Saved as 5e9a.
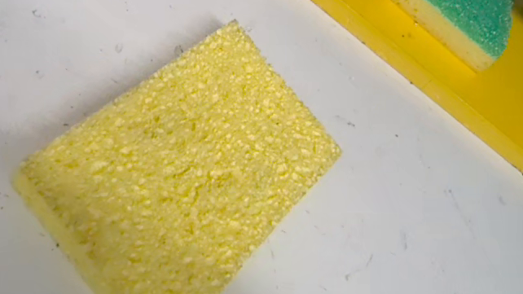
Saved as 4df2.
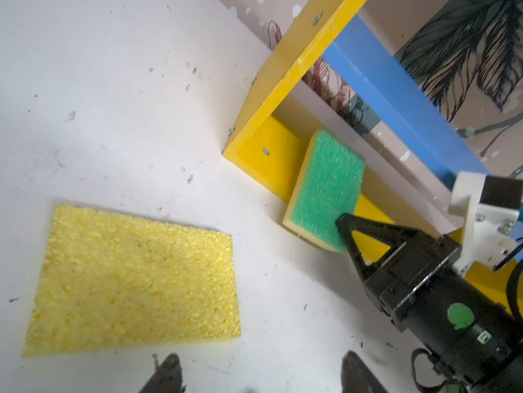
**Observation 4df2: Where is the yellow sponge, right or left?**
left

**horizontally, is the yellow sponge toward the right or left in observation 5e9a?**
left

